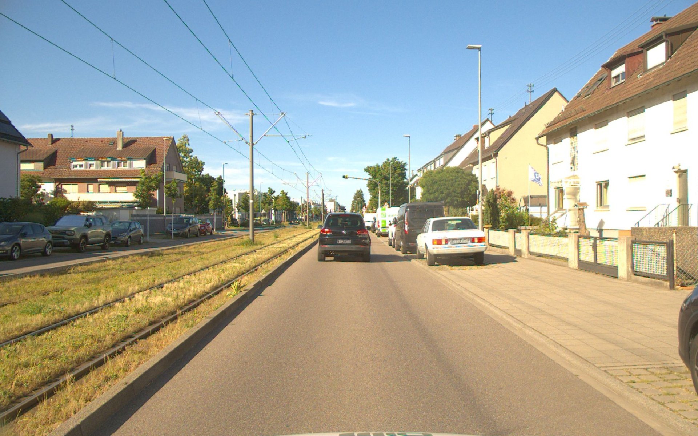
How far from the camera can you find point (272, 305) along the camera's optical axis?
9.99m

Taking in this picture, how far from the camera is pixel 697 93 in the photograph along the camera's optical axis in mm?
20245

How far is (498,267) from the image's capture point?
53.7ft

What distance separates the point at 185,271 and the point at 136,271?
4.55ft

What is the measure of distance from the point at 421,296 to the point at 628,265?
16.5 feet

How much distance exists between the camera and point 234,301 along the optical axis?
9.59 meters

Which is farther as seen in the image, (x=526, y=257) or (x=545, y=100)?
(x=545, y=100)

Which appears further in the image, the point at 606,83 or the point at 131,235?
the point at 131,235

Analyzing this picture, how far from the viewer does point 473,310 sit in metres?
9.56

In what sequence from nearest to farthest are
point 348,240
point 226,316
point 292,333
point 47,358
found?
point 47,358, point 292,333, point 226,316, point 348,240

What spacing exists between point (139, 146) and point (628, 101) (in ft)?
218

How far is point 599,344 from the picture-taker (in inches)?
268

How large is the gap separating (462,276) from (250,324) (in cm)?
755

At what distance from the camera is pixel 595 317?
27.8 feet

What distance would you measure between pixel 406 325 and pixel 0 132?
3901 cm

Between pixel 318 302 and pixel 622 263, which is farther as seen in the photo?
pixel 622 263

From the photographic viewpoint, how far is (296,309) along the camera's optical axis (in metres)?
9.63

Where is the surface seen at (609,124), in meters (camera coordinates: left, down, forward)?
(-11.71, -3.94, 26.97)

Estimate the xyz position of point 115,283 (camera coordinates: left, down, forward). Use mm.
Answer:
(5460, 1515, 13419)

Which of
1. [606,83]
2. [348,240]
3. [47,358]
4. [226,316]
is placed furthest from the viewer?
[606,83]

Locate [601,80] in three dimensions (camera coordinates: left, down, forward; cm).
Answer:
(-1359, -705, 3238)

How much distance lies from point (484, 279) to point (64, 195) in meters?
70.6

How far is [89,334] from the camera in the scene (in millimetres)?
7445
